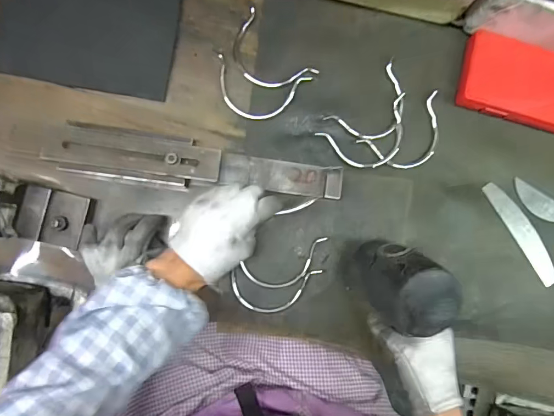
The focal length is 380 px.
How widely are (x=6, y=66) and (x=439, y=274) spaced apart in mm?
542

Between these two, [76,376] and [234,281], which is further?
[234,281]

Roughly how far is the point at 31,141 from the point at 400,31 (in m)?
0.478

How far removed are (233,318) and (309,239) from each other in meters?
0.136

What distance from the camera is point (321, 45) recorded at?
1.634ft

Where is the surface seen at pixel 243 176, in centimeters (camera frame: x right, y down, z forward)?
(-4.1, -3.8, 46.7)

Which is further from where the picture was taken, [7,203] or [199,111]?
[199,111]

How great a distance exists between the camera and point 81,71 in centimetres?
48.0

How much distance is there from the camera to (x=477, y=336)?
1.578 ft

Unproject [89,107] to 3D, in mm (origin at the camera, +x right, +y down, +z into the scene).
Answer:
(-227, -122, 473)

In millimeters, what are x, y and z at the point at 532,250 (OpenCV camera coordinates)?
(346, 58, 496)

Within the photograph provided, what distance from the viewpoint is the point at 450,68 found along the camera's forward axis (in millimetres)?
504

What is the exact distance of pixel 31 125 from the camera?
0.464m

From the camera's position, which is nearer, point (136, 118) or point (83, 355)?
point (83, 355)

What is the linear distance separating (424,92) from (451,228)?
18.1 centimetres

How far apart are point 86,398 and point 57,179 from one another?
0.831ft

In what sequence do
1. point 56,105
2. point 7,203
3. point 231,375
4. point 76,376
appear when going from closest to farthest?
point 76,376 → point 7,203 → point 56,105 → point 231,375

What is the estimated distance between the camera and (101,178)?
46.1cm

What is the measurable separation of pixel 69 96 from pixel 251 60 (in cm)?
22.7

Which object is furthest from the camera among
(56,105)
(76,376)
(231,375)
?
(231,375)

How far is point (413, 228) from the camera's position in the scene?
1.593ft

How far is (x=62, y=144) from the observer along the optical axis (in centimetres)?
45.7

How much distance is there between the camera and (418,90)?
490 mm
